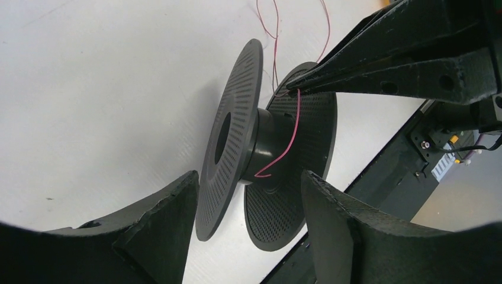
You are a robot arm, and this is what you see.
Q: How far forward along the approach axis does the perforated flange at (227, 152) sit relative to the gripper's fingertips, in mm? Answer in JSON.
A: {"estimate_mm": 39}
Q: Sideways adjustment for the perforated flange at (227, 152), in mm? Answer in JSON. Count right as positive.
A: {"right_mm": -20}
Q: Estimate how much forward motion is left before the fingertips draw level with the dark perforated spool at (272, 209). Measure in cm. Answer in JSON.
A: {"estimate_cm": 2.3}
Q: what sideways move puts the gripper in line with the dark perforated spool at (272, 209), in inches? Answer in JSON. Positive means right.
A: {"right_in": 0.7}
